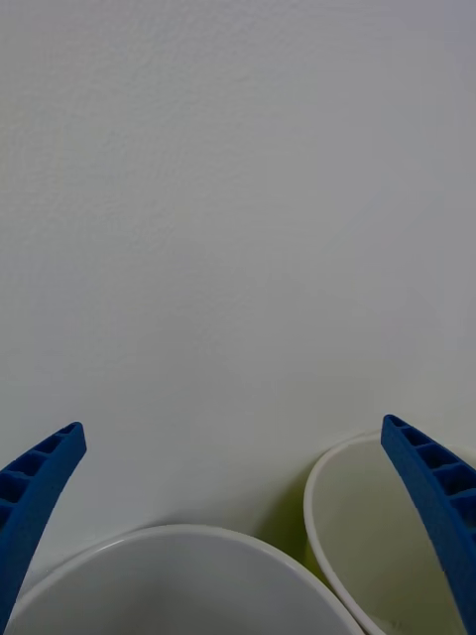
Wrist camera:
sensor-to-spot at (400,105) distance: 260mm
distance camera to the spot at (403,74): 253mm
depth at the spot at (324,342): 296mm
the spot at (241,139) z-depth: 209mm
the spot at (164,36) camera depth: 174mm
the spot at (26,397) camera range: 188mm
depth reading for the spot at (335,119): 237mm
d(the spot at (324,342), the spot at (241,139)): 158mm
